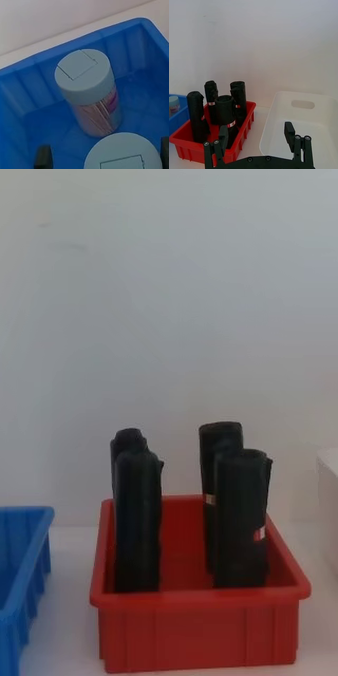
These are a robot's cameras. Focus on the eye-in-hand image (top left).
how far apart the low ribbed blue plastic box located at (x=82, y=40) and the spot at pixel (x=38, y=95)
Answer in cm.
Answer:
7.9
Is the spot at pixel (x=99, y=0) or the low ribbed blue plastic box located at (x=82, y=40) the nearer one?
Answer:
low ribbed blue plastic box located at (x=82, y=40)
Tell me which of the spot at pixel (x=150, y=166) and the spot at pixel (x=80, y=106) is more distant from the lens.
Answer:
spot at pixel (x=80, y=106)
